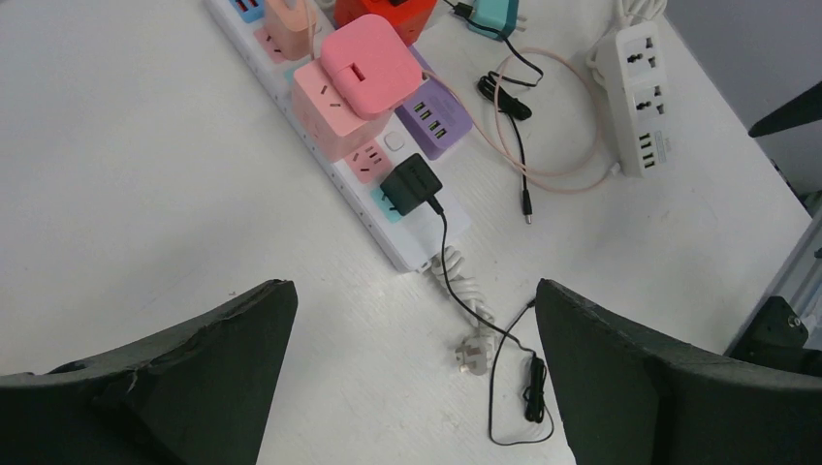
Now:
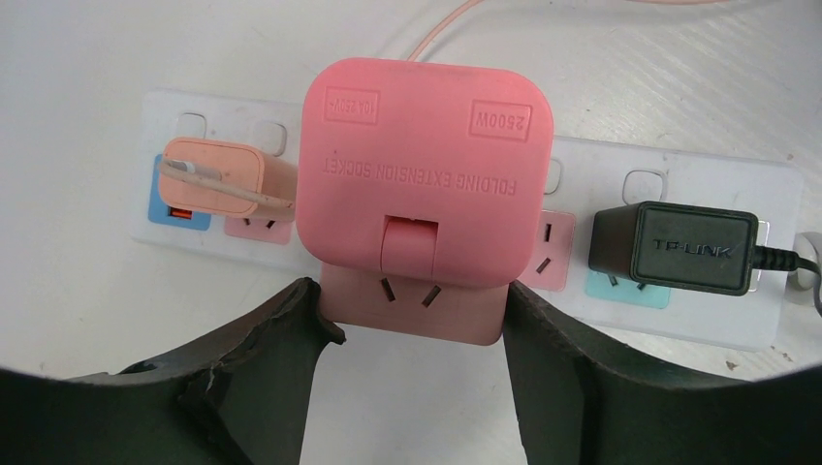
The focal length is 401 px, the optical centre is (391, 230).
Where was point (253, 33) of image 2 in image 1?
[293, 165]
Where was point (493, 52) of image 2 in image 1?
hidden
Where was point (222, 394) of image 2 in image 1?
on the gripper
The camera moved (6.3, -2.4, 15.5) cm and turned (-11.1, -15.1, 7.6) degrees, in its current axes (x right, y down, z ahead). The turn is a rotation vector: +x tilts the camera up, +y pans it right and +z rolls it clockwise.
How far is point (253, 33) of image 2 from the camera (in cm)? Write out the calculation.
Same point in image 1: (293, 165)
Lens distortion: small
With the camera's turn undone = (293, 165) rotated by (11.1, 15.1, -7.6) degrees = (385, 92)
Shift in x = 385 - 253 = 132 px
Pixels from centre = 385 - 391 = -6 px
Depth = (focal length · move right - pixels from centre · move ahead) / shift = (401 · 6.3 - (-6) · 15.5) / 132 = (2526.3 - (-93)) / 132 = 2619.3 / 132 = 19.8 cm
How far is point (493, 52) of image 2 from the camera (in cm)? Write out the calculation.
Same point in image 1: hidden, so can't triangulate
Depth by eye ≈ 19.8 cm
